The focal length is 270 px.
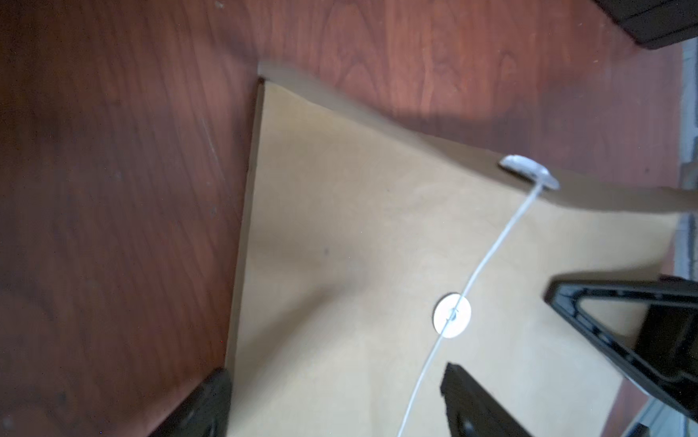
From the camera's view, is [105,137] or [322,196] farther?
[322,196]

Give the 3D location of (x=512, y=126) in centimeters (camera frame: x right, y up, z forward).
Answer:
(11.7, 6.1, 19.7)

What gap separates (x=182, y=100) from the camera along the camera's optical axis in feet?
0.30

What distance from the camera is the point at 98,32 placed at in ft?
0.27

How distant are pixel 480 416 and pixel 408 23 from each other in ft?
0.53

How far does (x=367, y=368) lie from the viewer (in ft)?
0.43

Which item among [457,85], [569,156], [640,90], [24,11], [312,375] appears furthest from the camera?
[640,90]

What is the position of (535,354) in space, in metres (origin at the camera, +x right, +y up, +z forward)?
(0.127, -0.087, 0.184)

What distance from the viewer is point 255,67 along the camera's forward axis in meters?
0.10

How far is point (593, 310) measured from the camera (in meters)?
0.17

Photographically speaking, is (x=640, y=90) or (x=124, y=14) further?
(x=640, y=90)

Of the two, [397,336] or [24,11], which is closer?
[24,11]

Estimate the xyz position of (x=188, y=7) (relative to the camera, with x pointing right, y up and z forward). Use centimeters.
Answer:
(-5.7, 6.9, 9.3)

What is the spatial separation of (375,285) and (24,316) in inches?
4.79

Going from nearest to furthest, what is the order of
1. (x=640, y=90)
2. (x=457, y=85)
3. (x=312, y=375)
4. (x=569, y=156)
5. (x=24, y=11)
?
1. (x=24, y=11)
2. (x=312, y=375)
3. (x=457, y=85)
4. (x=569, y=156)
5. (x=640, y=90)

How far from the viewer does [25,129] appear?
0.07 meters

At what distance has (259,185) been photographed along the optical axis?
105 millimetres

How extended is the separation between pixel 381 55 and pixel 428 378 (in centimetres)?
16.2

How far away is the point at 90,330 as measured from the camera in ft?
0.27

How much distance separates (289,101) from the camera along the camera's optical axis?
0.11m

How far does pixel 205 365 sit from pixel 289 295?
40mm

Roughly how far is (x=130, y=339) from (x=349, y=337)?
0.09m

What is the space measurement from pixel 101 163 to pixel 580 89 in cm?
34.4
